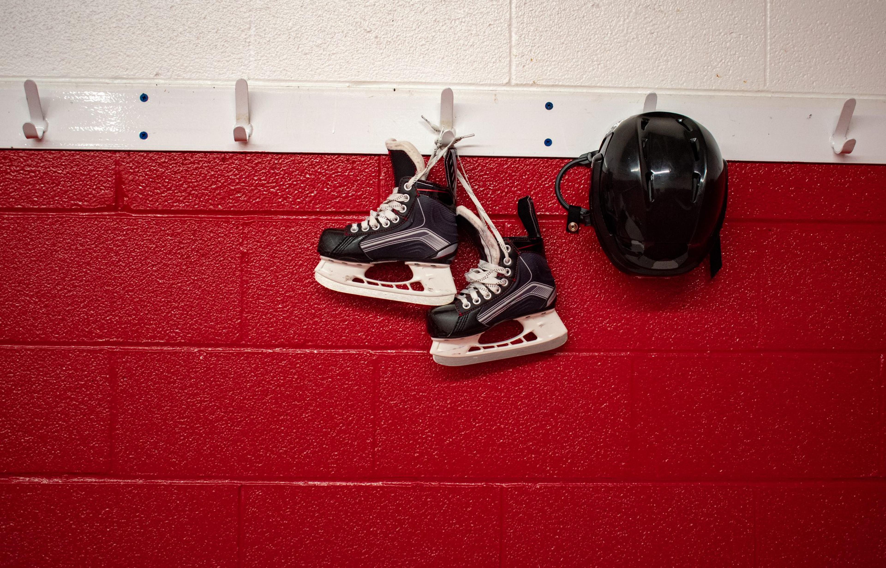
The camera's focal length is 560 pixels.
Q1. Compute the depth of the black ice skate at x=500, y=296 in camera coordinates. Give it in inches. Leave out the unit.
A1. 33.5

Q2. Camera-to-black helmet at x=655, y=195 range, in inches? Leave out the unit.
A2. 31.8

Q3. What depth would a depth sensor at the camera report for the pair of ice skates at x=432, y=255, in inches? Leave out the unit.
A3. 33.5

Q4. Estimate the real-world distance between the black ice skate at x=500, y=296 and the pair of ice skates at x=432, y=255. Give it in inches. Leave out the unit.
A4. 4.7

